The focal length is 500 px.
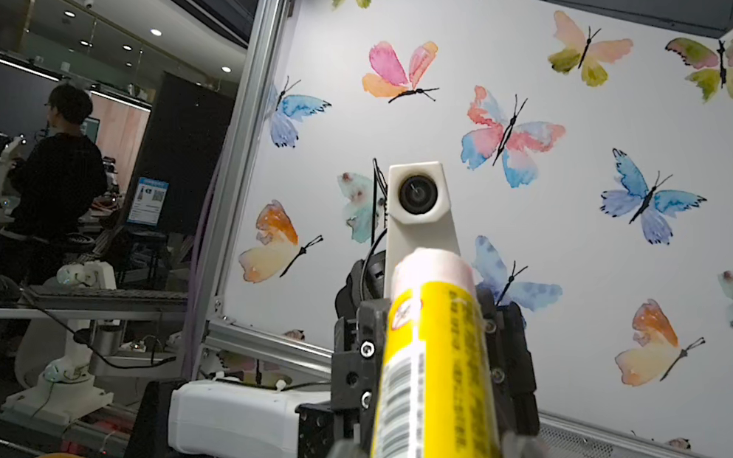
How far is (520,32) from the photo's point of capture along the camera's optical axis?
0.684m

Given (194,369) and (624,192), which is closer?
(624,192)

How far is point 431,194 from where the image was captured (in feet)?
0.857

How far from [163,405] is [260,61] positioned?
0.421m

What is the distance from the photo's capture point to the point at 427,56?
69.8 centimetres

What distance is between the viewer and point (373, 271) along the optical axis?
13.37 inches

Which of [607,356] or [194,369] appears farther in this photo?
[194,369]

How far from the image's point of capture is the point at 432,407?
0.085 m

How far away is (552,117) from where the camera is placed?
0.680 metres

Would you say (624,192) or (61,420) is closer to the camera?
(624,192)

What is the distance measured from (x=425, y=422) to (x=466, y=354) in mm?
19

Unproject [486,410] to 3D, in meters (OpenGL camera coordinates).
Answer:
(0.022, -0.030, -0.088)

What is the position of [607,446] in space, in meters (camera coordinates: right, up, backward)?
(0.322, -0.268, -0.645)

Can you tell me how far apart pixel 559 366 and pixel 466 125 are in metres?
0.343

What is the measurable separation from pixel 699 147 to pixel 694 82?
8.6 centimetres

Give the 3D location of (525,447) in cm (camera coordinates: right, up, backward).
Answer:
(2.6, -3.3, -8.1)

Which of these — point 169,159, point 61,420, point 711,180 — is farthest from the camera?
point 61,420

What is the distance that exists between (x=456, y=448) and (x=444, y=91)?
26.23 inches

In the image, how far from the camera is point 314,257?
2.377ft

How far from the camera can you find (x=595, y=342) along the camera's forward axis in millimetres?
668

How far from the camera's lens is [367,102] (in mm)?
708

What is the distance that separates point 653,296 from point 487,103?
34.1cm

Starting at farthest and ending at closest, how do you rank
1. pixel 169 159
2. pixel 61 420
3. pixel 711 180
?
pixel 61 420, pixel 169 159, pixel 711 180
